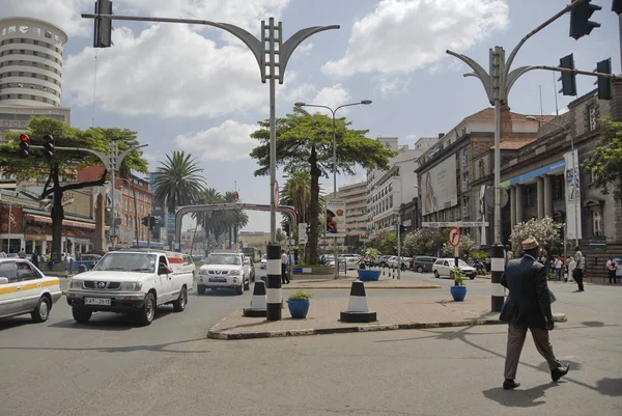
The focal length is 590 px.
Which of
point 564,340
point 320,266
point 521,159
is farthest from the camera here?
point 521,159

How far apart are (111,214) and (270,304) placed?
68.3ft

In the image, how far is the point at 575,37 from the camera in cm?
1138

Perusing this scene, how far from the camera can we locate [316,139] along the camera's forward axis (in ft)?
126

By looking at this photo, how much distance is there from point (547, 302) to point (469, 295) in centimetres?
1549

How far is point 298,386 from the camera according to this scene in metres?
7.04

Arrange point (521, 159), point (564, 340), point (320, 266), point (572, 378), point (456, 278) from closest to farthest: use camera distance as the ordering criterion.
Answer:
1. point (572, 378)
2. point (564, 340)
3. point (456, 278)
4. point (320, 266)
5. point (521, 159)

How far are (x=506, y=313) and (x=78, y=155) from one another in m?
41.0

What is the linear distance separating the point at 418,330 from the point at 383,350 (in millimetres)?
2694

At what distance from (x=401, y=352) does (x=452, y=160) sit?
73.3 metres

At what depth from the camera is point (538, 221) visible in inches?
1977

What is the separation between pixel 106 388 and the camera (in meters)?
6.92

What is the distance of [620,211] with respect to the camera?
40.4 m

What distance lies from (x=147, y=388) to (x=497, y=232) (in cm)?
1019

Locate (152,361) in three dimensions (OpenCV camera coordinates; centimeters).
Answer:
(-233, 226, 870)

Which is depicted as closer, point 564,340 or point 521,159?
point 564,340

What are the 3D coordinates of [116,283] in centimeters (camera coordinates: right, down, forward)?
(-421, 164, 1277)

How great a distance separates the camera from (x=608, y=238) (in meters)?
41.8

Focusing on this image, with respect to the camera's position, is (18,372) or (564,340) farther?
(564,340)

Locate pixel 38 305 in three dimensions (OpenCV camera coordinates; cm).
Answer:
(-614, 220, 1332)

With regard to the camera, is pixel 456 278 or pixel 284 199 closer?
pixel 456 278

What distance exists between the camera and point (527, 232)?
4753 cm

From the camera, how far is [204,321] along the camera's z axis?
1413 cm
